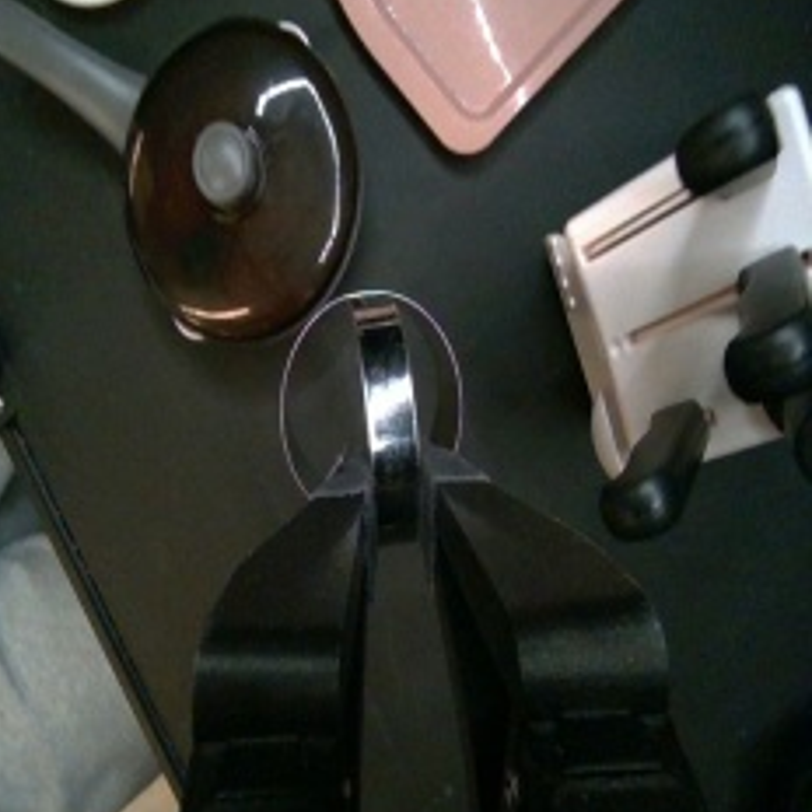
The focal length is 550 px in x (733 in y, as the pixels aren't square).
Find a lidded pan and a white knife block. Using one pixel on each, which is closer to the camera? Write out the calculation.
Lidded pan: at (239, 169), depth ≈ 23.3 cm
White knife block: at (687, 292), depth ≈ 16.3 cm
Depths: 16.3 < 23.3
Closer to the camera: white knife block
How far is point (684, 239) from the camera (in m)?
0.16
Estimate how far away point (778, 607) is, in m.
0.28
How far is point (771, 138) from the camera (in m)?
0.11
